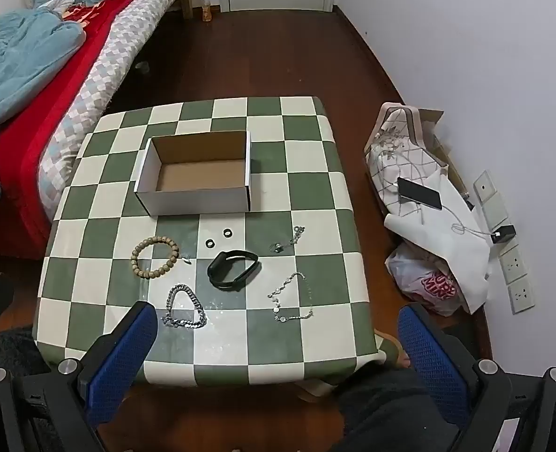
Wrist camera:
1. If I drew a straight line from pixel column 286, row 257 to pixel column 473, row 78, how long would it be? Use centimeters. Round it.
approx. 85 cm
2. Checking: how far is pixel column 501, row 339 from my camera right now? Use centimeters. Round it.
approx. 63 cm
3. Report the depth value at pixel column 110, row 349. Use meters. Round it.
approx. 0.07 m
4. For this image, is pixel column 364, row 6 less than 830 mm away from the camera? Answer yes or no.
no
